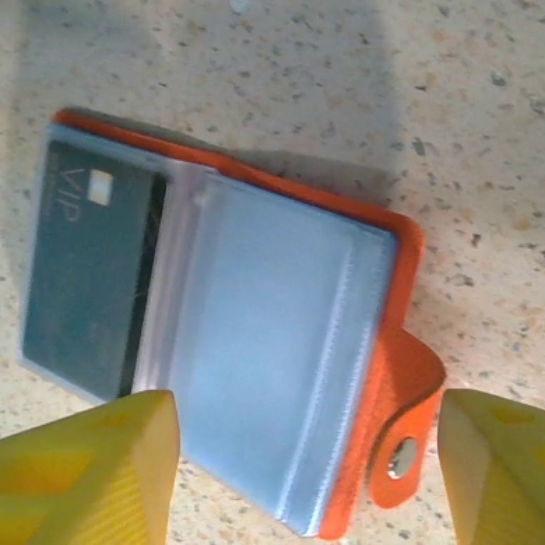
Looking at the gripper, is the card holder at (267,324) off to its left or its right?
left
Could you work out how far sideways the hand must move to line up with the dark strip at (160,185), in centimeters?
4.6 cm to the left
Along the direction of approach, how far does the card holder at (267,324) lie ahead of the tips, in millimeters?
about 61 mm
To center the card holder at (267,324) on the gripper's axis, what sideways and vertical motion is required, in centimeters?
1.1 cm to the left, then 2.7 cm down
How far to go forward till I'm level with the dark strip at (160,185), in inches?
about 3.6 in
